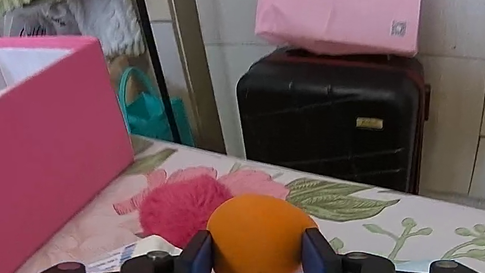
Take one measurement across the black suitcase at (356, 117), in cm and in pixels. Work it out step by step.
Physical size ≈ 35.8 cm
Opposite edges: (238, 102), (423, 127)
Apparent size = sqrt((423 - 238)^2 + (127 - 102)^2) = 187 px
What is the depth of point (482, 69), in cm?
75.6
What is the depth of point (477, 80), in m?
0.78
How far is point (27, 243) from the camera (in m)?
0.24
